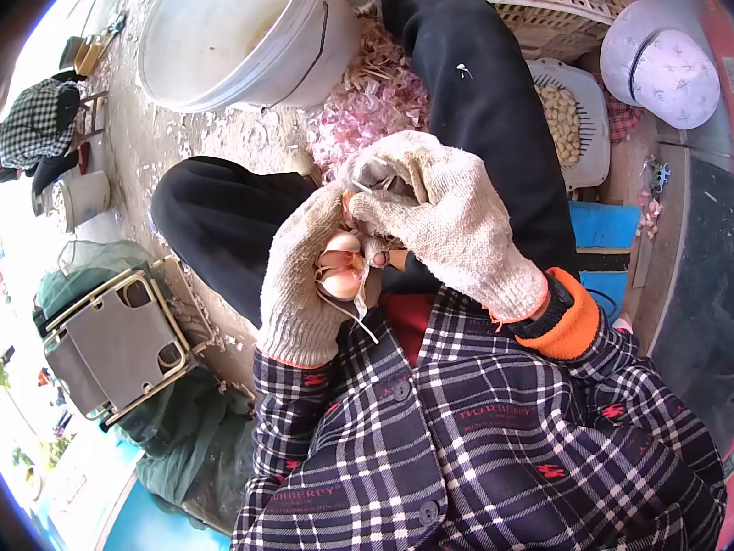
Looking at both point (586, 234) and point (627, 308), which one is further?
point (627, 308)

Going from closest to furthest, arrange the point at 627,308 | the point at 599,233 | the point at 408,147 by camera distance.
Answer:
the point at 408,147 < the point at 599,233 < the point at 627,308

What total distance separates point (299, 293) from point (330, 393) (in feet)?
0.364

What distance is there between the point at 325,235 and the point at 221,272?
6.81 inches

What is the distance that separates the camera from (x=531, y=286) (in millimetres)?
162

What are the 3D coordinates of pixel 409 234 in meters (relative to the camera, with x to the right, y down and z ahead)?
(0.025, -0.024, 0.162)

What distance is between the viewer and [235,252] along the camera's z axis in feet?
0.947

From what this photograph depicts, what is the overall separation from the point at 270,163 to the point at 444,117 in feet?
1.779

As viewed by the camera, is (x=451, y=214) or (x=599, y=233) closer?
(x=451, y=214)

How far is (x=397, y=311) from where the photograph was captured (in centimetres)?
24.9

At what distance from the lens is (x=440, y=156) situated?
0.474ft

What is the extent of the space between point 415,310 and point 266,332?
0.418 feet

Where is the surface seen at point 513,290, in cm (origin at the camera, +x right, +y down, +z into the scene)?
(9.2, 0.9, 16.2)

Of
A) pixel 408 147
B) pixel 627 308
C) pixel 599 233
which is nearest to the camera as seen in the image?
pixel 408 147

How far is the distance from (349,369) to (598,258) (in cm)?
48.2

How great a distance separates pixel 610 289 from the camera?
403mm

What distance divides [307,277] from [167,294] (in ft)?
4.726

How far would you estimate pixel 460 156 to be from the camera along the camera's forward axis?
14.5 centimetres

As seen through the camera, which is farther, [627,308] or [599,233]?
[627,308]

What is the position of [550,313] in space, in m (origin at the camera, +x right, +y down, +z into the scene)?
(0.128, 0.026, 0.166)

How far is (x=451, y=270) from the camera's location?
0.163m

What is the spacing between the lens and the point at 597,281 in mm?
407

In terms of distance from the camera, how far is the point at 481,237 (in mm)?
151
